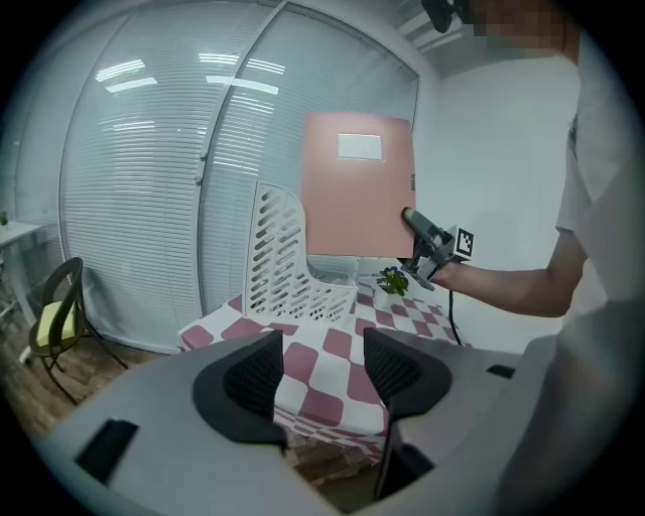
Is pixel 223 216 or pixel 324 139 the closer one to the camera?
pixel 324 139

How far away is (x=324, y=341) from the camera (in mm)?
325

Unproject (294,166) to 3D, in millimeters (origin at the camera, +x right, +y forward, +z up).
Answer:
(-138, 651, 430)

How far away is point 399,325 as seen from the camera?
44.6 centimetres

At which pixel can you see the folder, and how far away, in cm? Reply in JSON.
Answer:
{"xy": [359, 187], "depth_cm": 27.5}

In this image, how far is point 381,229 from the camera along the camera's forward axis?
291mm

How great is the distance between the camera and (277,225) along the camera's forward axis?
0.268 meters

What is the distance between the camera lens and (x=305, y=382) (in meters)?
0.217

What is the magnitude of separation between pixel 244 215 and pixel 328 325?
1.946 feet

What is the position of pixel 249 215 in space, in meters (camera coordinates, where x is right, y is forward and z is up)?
(-0.135, 0.254, 0.077)

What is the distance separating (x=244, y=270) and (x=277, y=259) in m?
0.073

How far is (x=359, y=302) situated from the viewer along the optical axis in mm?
540

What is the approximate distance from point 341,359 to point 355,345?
0.203 feet

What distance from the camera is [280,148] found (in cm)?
59.7

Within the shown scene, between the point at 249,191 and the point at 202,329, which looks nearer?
the point at 202,329

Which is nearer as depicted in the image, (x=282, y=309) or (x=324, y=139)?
(x=324, y=139)

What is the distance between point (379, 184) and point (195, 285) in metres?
0.864

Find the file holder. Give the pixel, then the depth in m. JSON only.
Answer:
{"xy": [281, 262], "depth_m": 0.293}

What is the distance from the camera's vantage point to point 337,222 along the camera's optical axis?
0.950ft
